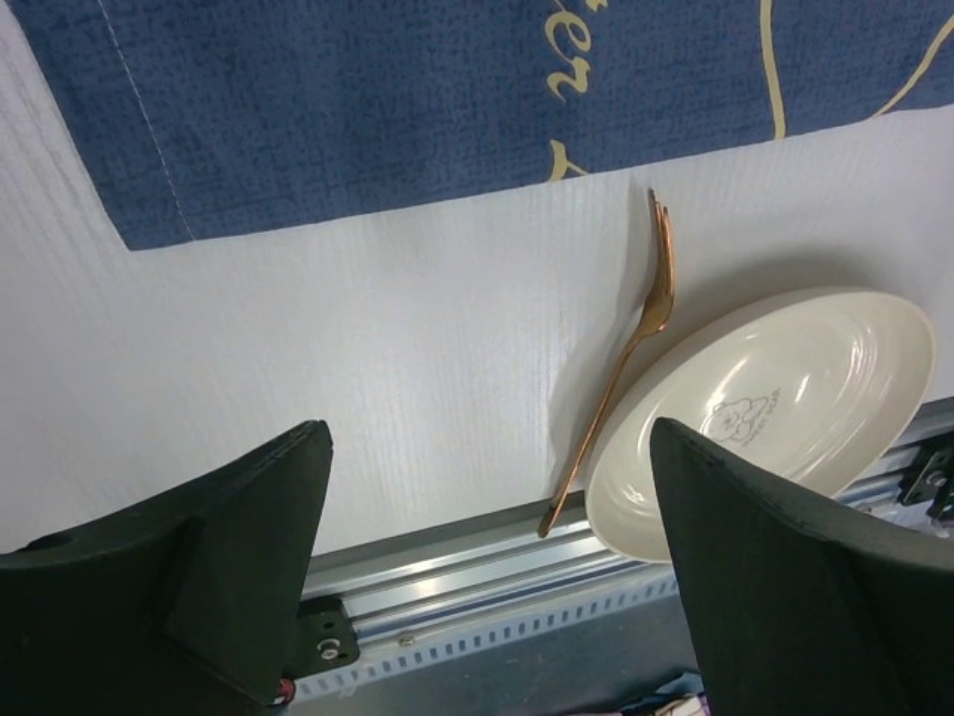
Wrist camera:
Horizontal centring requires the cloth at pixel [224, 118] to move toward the right.
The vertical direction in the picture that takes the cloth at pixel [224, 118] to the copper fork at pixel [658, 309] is down.
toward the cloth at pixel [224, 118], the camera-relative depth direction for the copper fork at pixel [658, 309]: closer
